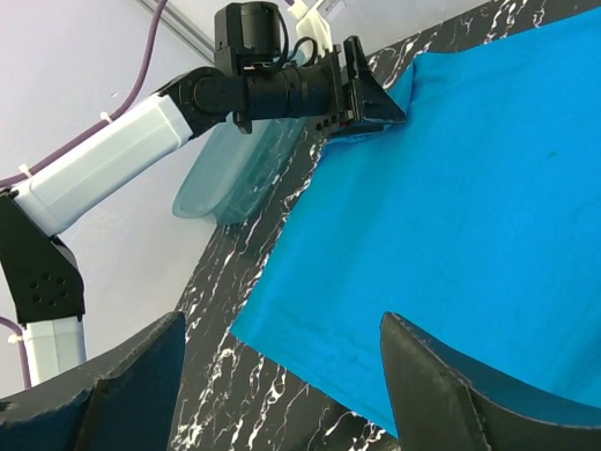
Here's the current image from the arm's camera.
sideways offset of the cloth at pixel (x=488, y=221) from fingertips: right by 19.1 cm
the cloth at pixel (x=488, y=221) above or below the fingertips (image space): above
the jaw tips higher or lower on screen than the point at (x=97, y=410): higher
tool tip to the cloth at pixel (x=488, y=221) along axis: 22.0 cm
